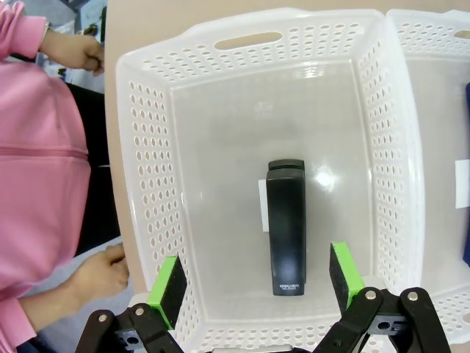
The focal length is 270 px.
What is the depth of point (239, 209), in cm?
25.5
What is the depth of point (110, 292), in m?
0.364
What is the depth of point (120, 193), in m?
0.282
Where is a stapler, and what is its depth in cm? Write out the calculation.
Location: (286, 229)
Endpoints: (268, 228), (305, 227)
Apparent size = sqrt((305 - 268)**2 + (228 - 227)**2) = 37 px
True size ~ 2.9 cm
Distance from the camera = focal length * true size / apparent size = 270 * 2.9 / 37 = 21.2 cm
